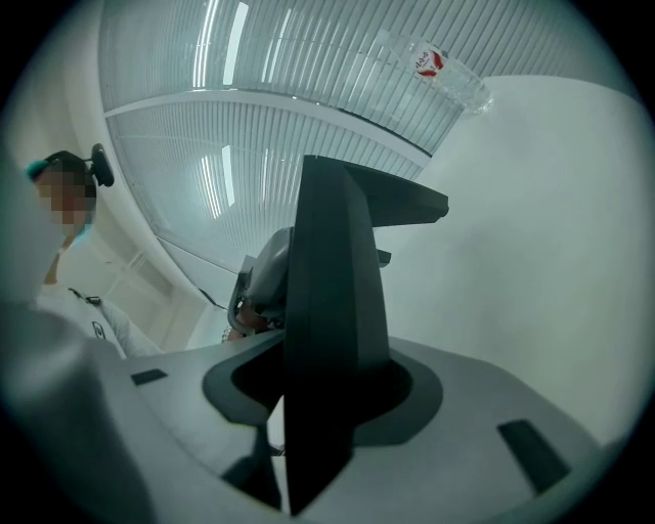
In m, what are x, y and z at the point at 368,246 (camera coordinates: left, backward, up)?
(-0.024, -0.089, 0.007)

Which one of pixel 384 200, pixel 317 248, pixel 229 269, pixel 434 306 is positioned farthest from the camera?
pixel 229 269

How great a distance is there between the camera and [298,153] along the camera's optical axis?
1.269 feet

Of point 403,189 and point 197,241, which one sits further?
point 197,241

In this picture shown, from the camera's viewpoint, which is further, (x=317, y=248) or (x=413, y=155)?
(x=413, y=155)

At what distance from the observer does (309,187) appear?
0.096m

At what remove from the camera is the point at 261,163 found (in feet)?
1.391

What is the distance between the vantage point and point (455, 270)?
0.589ft

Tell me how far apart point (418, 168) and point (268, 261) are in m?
0.442

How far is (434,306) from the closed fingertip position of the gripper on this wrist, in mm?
192

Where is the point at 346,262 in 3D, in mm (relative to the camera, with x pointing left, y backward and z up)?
(-10, -81, -2)

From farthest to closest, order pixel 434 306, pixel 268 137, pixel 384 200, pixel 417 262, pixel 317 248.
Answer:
pixel 268 137, pixel 417 262, pixel 434 306, pixel 384 200, pixel 317 248

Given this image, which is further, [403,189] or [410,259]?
[410,259]

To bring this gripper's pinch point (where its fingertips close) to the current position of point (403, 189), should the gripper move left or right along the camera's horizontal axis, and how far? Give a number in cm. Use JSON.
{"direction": "right", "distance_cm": 6.9}

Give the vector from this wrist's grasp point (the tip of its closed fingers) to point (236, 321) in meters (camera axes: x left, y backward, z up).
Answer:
(0.099, -0.051, -0.021)

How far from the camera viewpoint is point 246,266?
17.6cm

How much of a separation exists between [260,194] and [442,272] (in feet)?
1.894

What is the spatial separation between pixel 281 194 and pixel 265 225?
0.581 feet

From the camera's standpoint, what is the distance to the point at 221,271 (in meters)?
0.995

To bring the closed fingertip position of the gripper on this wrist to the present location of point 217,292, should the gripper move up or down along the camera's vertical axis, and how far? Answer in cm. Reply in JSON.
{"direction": "down", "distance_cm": 29.7}

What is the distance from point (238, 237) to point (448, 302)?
833mm

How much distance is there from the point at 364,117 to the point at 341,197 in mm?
356

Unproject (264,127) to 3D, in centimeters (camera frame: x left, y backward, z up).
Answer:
(17.9, -34.2, 36.9)

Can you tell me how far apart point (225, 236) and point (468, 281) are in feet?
3.061

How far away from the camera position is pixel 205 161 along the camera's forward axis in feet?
1.418

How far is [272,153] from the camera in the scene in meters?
0.396

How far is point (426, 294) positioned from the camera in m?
0.224
